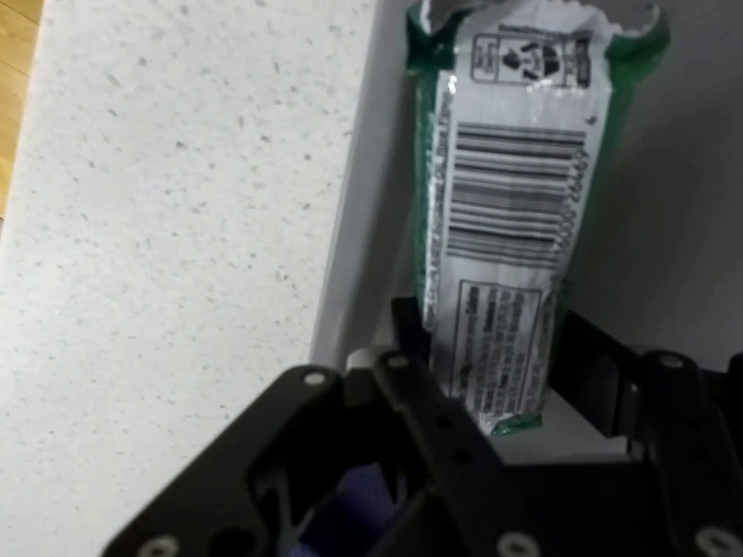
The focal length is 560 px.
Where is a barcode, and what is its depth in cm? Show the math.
Pixel: (511, 172)
Edge pixels: (452, 189), (567, 200)
Size in pixels = √((567 - 452)² + (200 - 189)²) = 116 px
Actual size ≈ 2.4 cm
Distance from the camera = focal length × actual size / size in pixels = 560 × 2.4 / 116 = 11.6 cm
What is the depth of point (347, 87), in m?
0.156
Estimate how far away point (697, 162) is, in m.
0.149
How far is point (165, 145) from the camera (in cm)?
17.5
